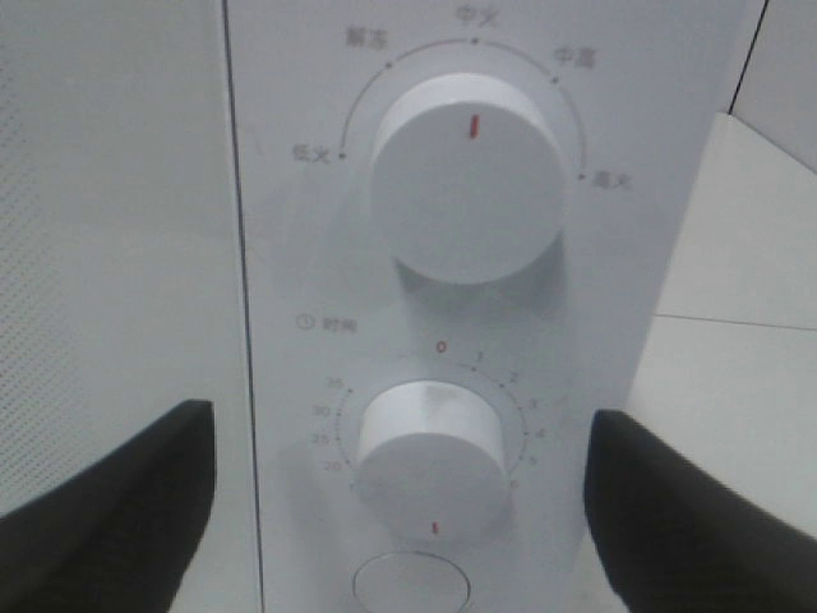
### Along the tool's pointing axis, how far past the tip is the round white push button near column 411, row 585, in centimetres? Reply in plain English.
Still 4.7 cm.

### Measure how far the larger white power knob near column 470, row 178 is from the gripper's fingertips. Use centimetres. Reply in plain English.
The larger white power knob near column 470, row 178 is 5.2 cm away.

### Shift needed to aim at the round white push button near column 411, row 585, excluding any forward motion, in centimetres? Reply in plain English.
0.2 cm to the right and 8.1 cm down, then it's aligned.

